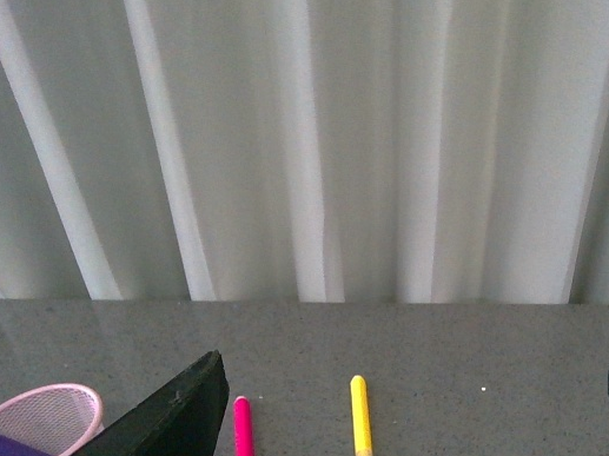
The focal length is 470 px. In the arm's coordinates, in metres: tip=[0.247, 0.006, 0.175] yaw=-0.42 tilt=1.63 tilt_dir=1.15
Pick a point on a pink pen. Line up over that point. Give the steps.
Pink pen: pixel (243, 410)
Where the gripper would land: below the picture
Error right in the picture: about -0.147 m
Error up in the picture: about 0.272 m
Picture right, in the arm's axes = (cos(yaw), sin(yaw)) = (cos(-0.42), sin(-0.42)) = (0.913, -0.408)
Picture up, in the arm's axes = (-sin(yaw), cos(yaw)) = (0.408, 0.913)
Move = error right * picture right + error up * picture up = -0.147 * (0.913, -0.408) + 0.272 * (0.408, 0.913) = (-0.023, 0.308) m
Target = tip + move = (0.247, 0.006) + (-0.023, 0.308) = (0.224, 0.314) m
Length of the move = sqrt((-0.023)^2 + 0.308^2) = 0.309 m
Lined up before the move (within 0.02 m)? 0.309 >= 0.02, so no
